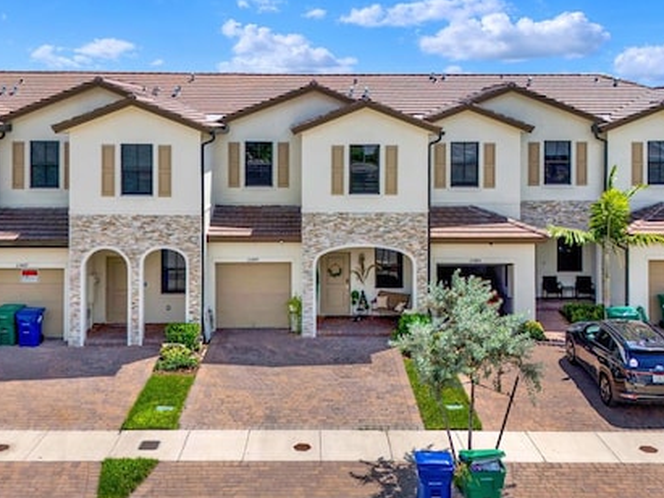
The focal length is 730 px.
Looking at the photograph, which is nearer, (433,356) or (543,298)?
(433,356)

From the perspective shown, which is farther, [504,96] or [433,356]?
[504,96]

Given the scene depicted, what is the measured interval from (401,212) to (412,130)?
2375 mm

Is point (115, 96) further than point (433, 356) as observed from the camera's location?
Yes

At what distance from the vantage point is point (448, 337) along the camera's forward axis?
12.0 meters

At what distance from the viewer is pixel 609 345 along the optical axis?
1645cm

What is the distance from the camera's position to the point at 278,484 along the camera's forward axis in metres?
12.2

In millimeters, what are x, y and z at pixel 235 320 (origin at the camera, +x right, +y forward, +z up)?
(-2997, 22338, -2217)

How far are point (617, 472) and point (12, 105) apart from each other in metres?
21.3

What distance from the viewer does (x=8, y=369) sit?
59.5 ft

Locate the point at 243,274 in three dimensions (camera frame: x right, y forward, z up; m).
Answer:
(-2.73, 22.19, -0.77)

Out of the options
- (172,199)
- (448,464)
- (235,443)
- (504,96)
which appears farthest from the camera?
(504,96)

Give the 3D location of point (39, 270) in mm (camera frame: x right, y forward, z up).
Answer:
(-8559, 20881, -636)

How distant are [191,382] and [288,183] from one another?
8069 mm

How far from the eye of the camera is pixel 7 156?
22.0 metres

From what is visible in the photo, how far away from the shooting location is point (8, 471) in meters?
12.4

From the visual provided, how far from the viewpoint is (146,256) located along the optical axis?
825 inches

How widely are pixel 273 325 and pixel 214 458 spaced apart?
934 centimetres

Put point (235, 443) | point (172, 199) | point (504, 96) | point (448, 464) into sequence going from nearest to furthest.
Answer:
point (448, 464) < point (235, 443) < point (172, 199) < point (504, 96)

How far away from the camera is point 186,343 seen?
63.9ft

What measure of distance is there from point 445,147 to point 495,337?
41.8 feet

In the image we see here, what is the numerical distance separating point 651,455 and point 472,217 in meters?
10.3

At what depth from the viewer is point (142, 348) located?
20.0m
